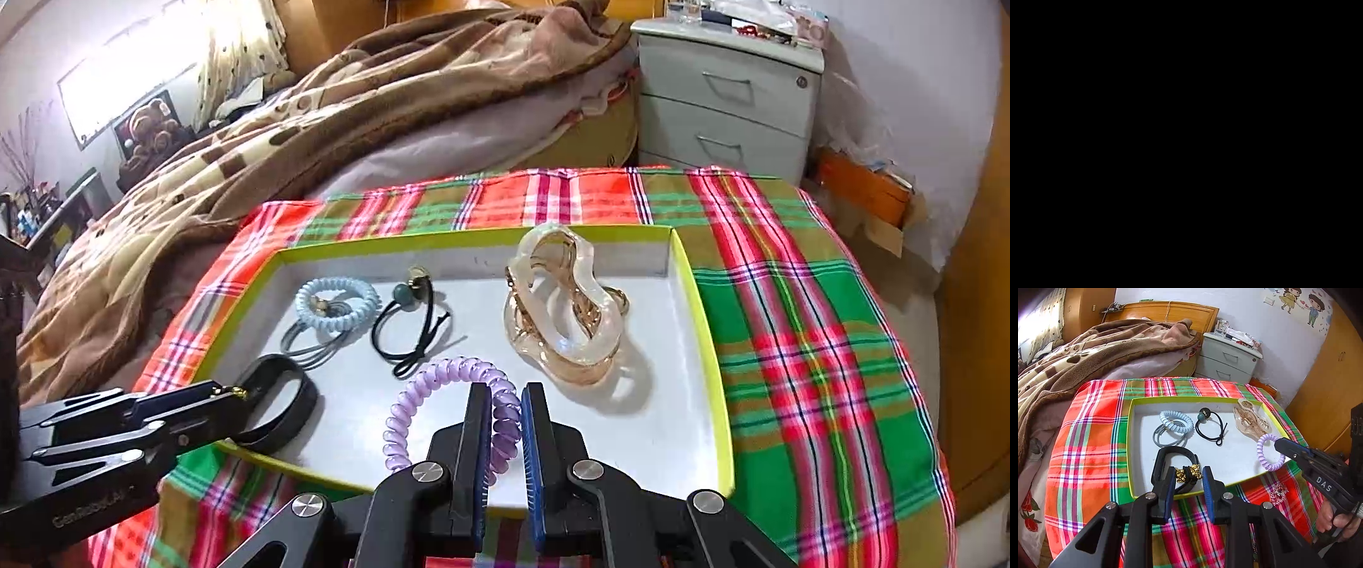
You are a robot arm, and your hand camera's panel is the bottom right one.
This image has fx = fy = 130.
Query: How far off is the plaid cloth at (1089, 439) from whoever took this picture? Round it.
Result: Its depth is about 16 cm.
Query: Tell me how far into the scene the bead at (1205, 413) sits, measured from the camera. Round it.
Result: That's 22 cm.
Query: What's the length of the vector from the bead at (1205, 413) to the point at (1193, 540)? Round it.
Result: Best guess: 19 cm.
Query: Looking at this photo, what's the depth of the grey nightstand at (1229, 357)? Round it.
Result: The depth is 71 cm.
